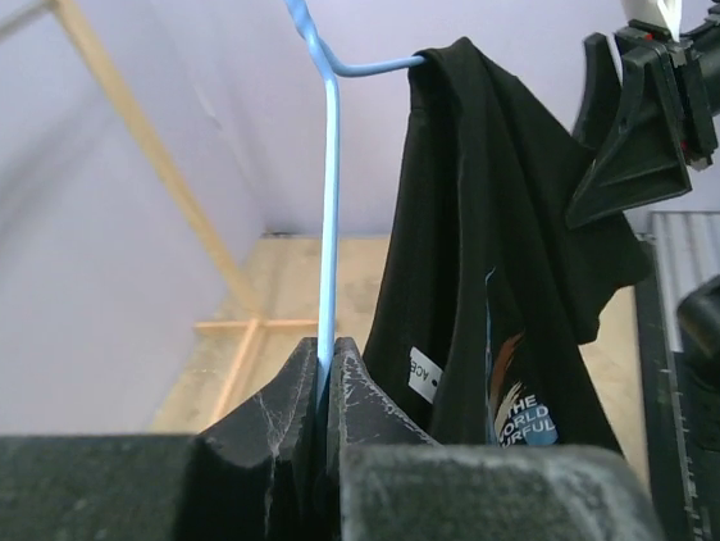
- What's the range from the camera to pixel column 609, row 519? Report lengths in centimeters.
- 3.1 cm
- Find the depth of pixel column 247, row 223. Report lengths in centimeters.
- 104.7 cm
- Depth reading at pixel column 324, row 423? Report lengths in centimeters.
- 10.9 cm
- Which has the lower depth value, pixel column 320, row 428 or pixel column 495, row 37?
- pixel column 320, row 428
